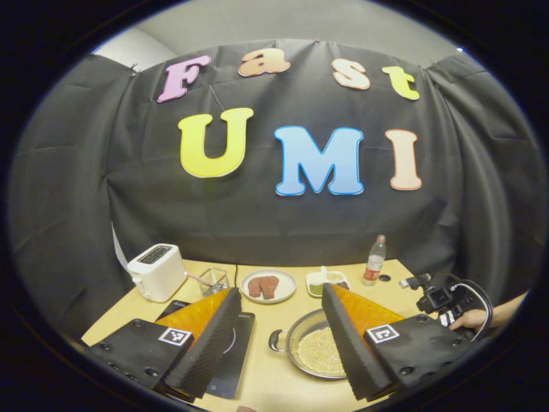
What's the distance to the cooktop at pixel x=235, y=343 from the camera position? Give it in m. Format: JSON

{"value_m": 0.343}

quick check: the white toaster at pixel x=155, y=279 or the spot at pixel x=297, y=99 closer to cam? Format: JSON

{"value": "white toaster at pixel x=155, y=279"}

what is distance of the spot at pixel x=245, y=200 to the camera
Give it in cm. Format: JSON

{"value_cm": 77.3}

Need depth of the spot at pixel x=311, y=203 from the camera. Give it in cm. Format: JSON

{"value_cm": 75.6}

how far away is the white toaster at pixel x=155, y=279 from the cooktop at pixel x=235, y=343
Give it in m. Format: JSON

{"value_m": 0.382}

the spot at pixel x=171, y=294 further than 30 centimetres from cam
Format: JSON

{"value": true}

